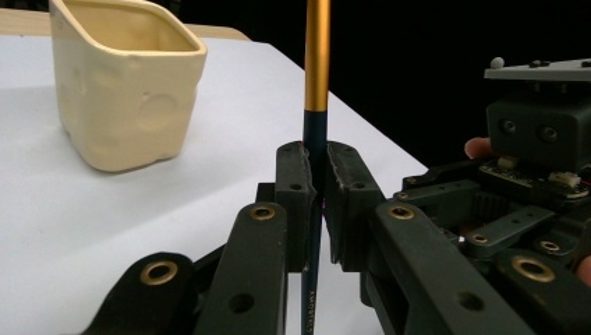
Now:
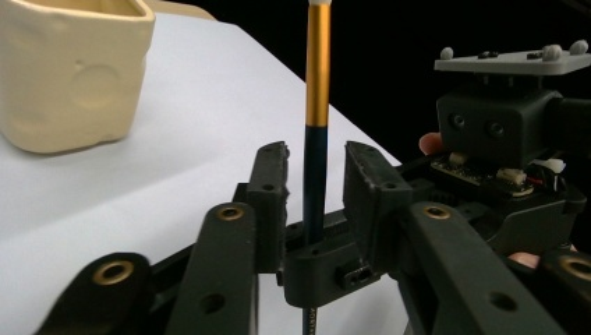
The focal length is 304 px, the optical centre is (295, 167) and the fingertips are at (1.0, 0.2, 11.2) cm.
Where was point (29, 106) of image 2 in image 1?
[105, 132]
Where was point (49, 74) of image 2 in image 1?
[122, 105]
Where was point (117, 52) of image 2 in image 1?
[176, 83]
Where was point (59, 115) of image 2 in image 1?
[127, 138]
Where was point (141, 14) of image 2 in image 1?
[196, 49]
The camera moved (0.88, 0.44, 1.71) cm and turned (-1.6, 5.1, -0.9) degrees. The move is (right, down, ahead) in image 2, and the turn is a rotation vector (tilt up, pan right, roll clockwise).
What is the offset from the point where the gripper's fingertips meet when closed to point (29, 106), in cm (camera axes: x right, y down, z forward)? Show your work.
Same point in image 1: (105, 132)
Lens distortion: small
Without the rotation = (105, 132) rotated by (1.6, -5.1, 0.9) degrees = (65, 117)
Parallax in x = 65 − 29 = 36 px
Pixels from centre = 65 − 295 = -230 px
Depth = (focal length × move right − pixels from centre × move ahead) ÷ parallax = (304 × 0.88 − (-230) × 1.71) ÷ 36 = (267.52 − (-393.3)) ÷ 36 = 660.82 ÷ 36 = 18.4 cm
Right of the camera ≈ -16.3 cm
Down from the camera ≈ -3.7 cm
From the fingertips = (right, down, depth) − fingertips = (-16.3, -3.7, 18.4) − (1.0, 0.2, 11.2) = (-17.3, -3.9, 7.2) cm
Is that point where the fingertips would close? no
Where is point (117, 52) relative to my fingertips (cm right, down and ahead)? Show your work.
Same point in image 1: (176, 83)
Lens distortion: small
Without the rotation = (176, 83) rotated by (1.6, -5.1, 0.9) degrees = (144, 68)
Parallax in x = 144 − 117 = 27 px
Pixels from centre = 144 − 295 = -151 px
Depth = (focal length × move right − pixels from centre × move ahead) ÷ parallax = (304 × 0.88 − (-151) × 1.71) ÷ 27 = (267.52 − (-258.21)) ÷ 27 = 525.73 ÷ 27 = 19.5 cm
Right of the camera = (x − centre x) × depth ÷ focal length = (117 − 295) × 19.5 ÷ 304 = -11.4 cm
Down from the camera = (y − centre y) × depth ÷ focal length = (52 − 167) × 19.5 ÷ 304 = -7.4 cm
From the fingertips = (right, down, depth) − fingertips = (-11.4, -7.4, 19.5) − (1.0, 0.2, 11.2) = (-12.4, -7.6, 8.3) cm
Is that point where the fingertips would close? no
